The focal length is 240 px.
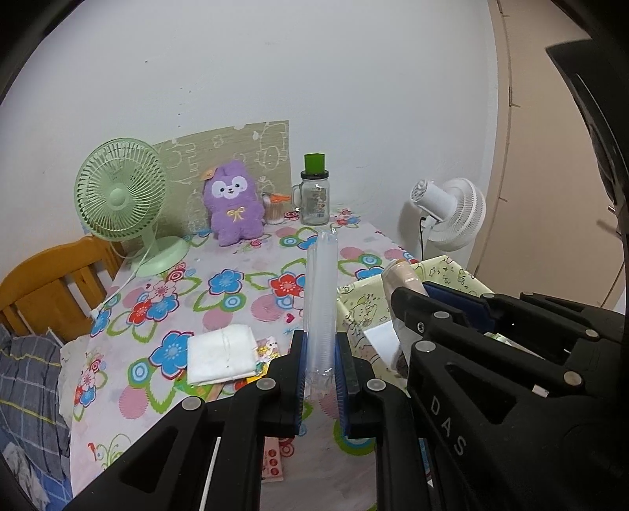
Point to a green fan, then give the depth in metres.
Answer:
(122, 197), 0.329 metres

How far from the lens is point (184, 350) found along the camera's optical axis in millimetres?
317

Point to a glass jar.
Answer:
[313, 197]

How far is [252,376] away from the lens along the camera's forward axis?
25.8 cm

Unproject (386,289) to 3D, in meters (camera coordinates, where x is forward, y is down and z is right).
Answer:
(0.154, 0.010, 0.045)

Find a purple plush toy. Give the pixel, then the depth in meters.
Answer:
(234,203), 0.547 meters

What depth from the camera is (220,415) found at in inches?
2.63

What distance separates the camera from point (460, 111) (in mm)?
735

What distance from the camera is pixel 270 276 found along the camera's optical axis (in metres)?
0.462

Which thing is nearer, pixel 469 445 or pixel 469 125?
pixel 469 445

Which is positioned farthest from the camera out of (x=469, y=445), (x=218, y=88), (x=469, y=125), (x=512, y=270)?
(x=512, y=270)

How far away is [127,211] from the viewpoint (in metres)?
0.352

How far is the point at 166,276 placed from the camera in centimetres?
47.7

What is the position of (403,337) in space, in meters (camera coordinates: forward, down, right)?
(0.128, 0.036, 0.049)

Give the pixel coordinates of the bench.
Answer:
[46, 275]

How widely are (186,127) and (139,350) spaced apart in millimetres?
548

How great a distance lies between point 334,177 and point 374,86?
35.4cm

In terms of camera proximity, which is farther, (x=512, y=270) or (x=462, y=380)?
(x=512, y=270)

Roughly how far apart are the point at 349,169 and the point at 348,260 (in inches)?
15.71

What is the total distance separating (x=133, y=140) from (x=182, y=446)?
0.499 meters

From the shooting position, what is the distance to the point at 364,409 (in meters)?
0.072
